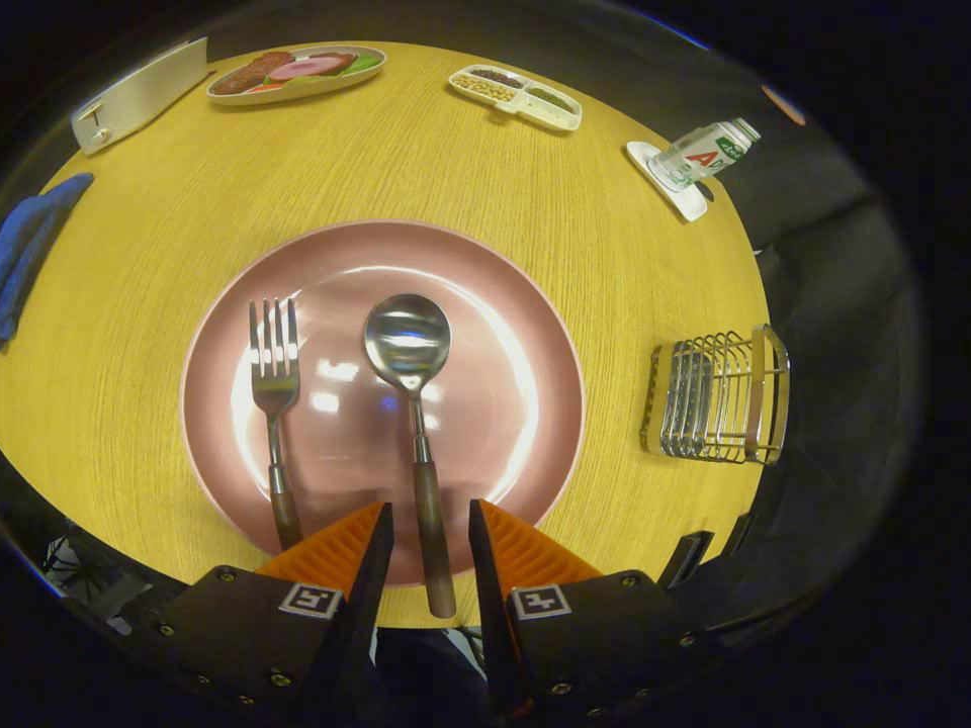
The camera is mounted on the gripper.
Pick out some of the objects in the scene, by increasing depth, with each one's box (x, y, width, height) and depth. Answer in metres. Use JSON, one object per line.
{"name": "metal fork", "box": [249, 298, 53, 251], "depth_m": 0.154}
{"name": "metal spoon", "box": [364, 293, 92, 325], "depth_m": 0.168}
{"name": "pink plate", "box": [180, 220, 405, 365], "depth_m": 0.187}

